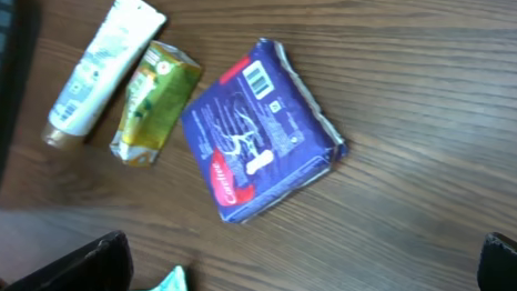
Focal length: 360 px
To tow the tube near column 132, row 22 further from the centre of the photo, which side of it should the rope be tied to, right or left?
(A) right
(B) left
(B)
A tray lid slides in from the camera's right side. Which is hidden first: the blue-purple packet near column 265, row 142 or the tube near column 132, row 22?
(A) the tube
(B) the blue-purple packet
(B)
